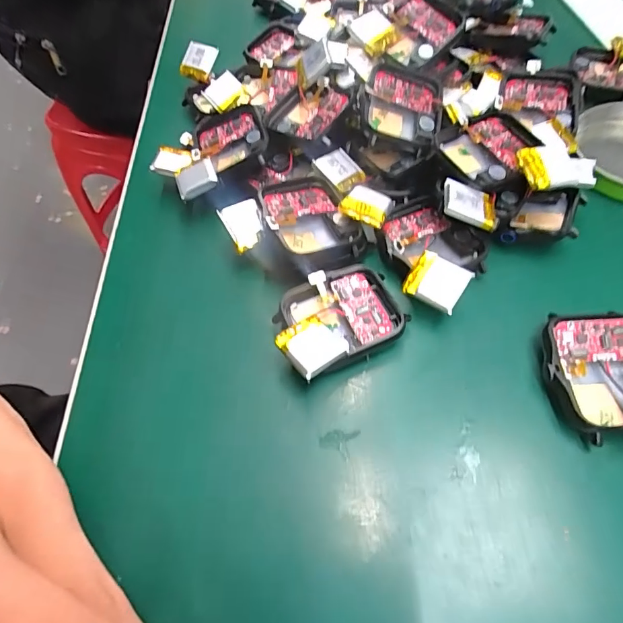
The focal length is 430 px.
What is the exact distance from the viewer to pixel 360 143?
0.214 metres

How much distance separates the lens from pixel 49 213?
4.052 feet

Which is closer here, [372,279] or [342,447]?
[342,447]

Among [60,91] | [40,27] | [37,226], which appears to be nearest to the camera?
[40,27]

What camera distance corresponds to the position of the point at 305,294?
0.175 metres

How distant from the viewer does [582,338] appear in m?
0.156

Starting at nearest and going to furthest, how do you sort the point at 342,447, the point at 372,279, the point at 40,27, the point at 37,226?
1. the point at 342,447
2. the point at 372,279
3. the point at 40,27
4. the point at 37,226

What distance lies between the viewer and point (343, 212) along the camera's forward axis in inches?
7.08

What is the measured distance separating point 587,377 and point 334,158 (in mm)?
139

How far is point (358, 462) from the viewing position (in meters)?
0.146

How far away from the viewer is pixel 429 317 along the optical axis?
0.566 feet

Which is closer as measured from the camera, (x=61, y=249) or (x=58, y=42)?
(x=58, y=42)

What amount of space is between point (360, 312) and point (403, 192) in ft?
0.223

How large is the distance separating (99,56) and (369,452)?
0.583 m

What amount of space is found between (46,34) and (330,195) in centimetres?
53.4

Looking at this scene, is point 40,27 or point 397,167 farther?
point 40,27

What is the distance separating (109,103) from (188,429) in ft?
1.883

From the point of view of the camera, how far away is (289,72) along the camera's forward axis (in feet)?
0.785

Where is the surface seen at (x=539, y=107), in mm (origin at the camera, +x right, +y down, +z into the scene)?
(115, -103, 215)

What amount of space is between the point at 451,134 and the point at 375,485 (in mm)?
154

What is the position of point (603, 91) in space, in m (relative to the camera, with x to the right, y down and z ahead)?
(0.161, -0.121, 0.236)

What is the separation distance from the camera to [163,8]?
1.863 feet

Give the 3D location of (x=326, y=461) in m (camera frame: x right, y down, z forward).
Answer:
(0.005, 0.052, 0.148)
